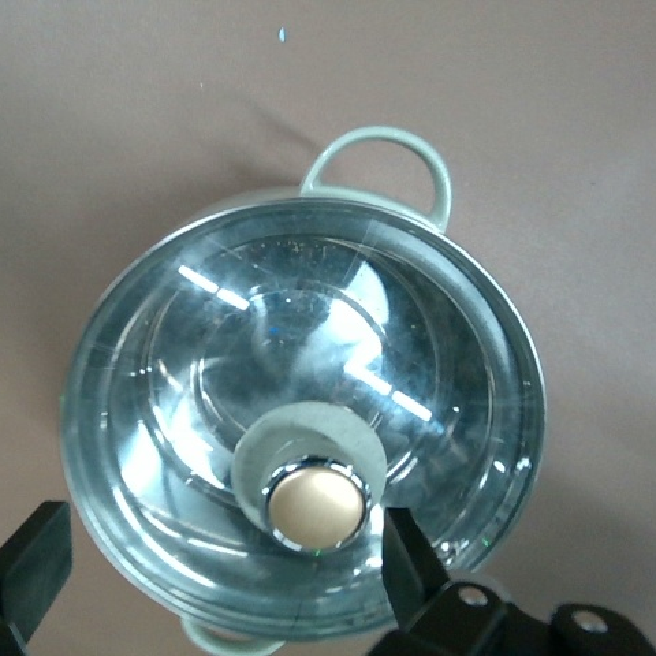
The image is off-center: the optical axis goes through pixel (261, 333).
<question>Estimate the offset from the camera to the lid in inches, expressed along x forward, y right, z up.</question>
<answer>(13.4, 1.8, 0.8)</answer>
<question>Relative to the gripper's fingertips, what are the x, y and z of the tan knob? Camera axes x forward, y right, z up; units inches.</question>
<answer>(1.5, 1.2, -0.1)</answer>
